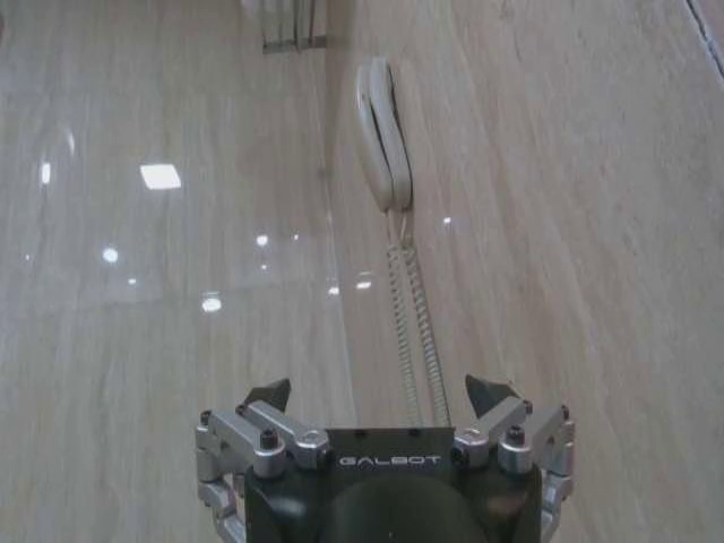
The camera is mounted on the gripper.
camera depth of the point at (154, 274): 40.1 inches
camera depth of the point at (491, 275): 13.9 inches
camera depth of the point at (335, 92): 41.5 inches
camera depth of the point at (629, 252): 8.5 inches
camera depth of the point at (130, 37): 46.4 inches
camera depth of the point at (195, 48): 47.9 inches
